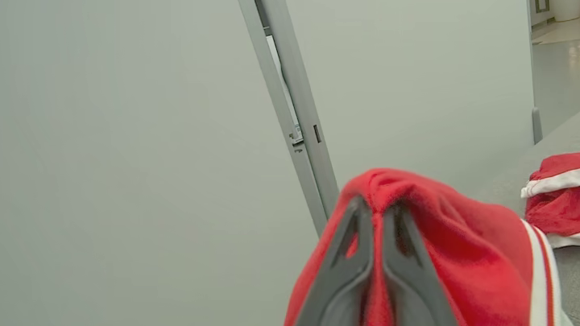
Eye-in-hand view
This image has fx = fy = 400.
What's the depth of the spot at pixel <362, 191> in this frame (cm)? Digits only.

9.8

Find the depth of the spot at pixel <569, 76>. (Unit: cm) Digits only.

247.8

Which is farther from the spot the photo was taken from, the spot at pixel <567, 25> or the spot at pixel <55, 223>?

spot at pixel <567, 25>

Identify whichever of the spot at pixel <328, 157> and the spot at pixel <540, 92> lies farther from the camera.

spot at pixel <540, 92>

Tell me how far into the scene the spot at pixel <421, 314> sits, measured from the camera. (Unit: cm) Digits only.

6.6

